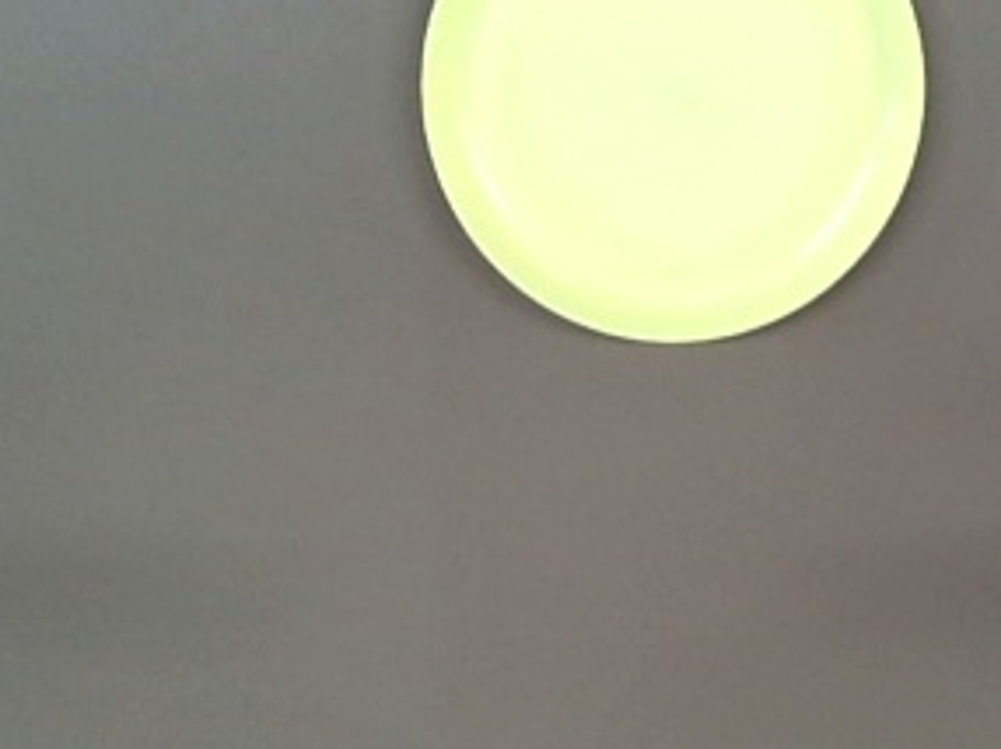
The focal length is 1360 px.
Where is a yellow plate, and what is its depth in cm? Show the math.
Location: (673, 89)
Endpoints: (421, 87), (925, 87)
Size in pixels = 925 - 421 = 504 px
Physical size ≈ 18.8 cm
Distance from the camera = focal length × physical size / size in pixels = 1360 × 18.8 / 504 = 50.7 cm
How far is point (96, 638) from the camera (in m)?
0.572
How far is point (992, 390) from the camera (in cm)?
54.3
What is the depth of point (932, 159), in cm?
52.2
